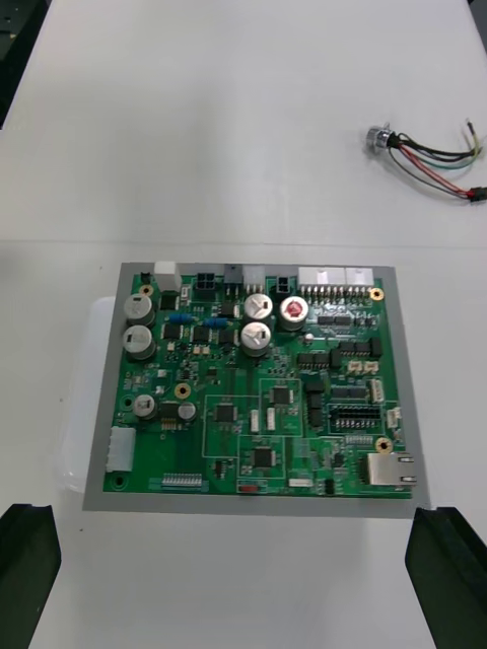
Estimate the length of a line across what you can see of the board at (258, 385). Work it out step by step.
Actual span ~ 17.3 cm
Endpoints: (118, 381), (397, 390)
Apparent span = sqrt((397 - 118)**2 + (390 - 381)**2) = 279 px
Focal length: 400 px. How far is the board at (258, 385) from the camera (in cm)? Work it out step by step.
Depth = focal length * actual span / apparent span = 400 * 17.3 / 279 = 24.8 cm
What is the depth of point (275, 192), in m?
0.49
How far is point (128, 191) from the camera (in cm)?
49.6
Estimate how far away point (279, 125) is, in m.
0.55
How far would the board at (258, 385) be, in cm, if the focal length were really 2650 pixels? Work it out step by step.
Depth = focal length * actual span / apparent span = 2650 * 17.3 / 279 = 164.3 cm
